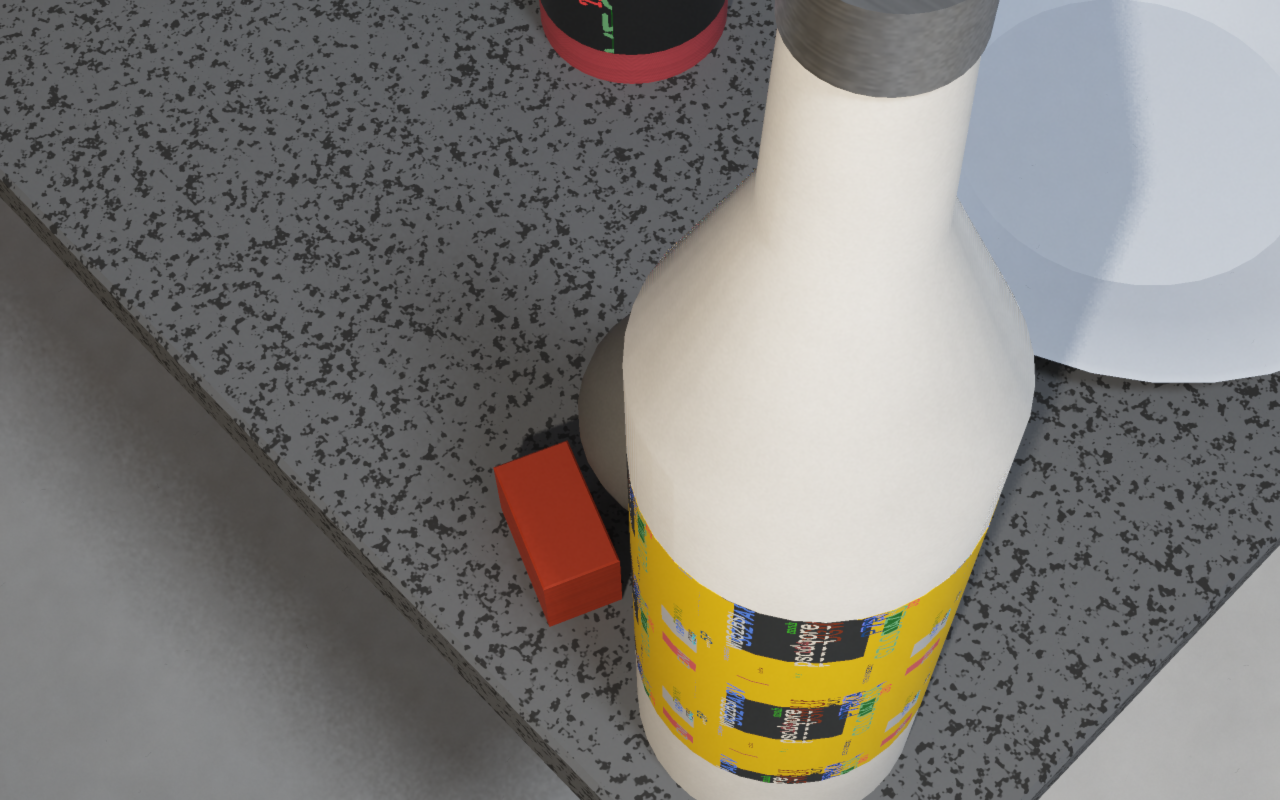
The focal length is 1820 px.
Prompt: Where along the depth axis is the bottle at (821, 415), counting from the camera?
A: 0.300 metres B: 0.152 metres
Response: A: 0.300 metres

Prompt: For this image, determine the depth of the spot at (1204, 230).
A: 0.128 metres B: 0.269 metres C: 0.061 metres D: 0.564 metres
Response: D: 0.564 metres

Prompt: How much depth separates the block at (559, 533) from the spot at (604, 82)?
A: 0.052 metres B: 0.025 metres C: 0.219 metres D: 0.107 metres
Response: D: 0.107 metres

Prompt: From the viewpoint of this shot, is the spot at (929, 671) under 0.6 metres away?
A: No B: Yes
Response: B: Yes

Prompt: At what distance from the camera does the spot at (1278, 186) appear?
A: 0.571 metres B: 0.402 metres
Response: A: 0.571 metres

Prompt: Distance of the spot at (929, 671) relative to the spot at (1278, 186)?
A: 0.238 metres B: 0.139 metres
Response: A: 0.238 metres

Prompt: Can you see whether the spot at (556, 790) or the spot at (18, 133) is farther from the camera?
A: the spot at (556, 790) B: the spot at (18, 133)
Response: A: the spot at (556, 790)

Prompt: Q: distance between the spot at (556, 790) and the block at (559, 533)?
A: 1.199 metres B: 0.720 metres C: 0.432 metres D: 1.998 metres
Response: B: 0.720 metres

